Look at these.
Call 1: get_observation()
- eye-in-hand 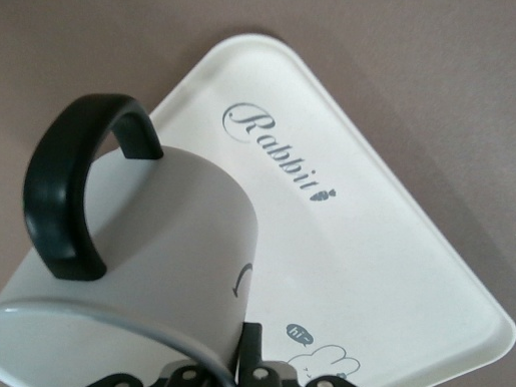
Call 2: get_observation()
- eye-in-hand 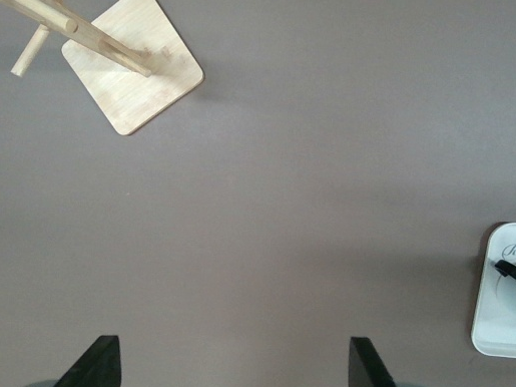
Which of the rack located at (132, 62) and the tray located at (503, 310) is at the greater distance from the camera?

the tray

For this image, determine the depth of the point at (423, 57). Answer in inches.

22.6 inches

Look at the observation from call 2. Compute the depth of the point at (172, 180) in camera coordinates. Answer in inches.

24.1 inches

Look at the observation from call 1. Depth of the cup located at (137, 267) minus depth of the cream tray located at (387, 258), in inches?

-6.0 inches

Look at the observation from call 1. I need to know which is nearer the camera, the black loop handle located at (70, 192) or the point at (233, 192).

the black loop handle located at (70, 192)

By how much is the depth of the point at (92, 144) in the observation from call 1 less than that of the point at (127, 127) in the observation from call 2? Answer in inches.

19.3 inches

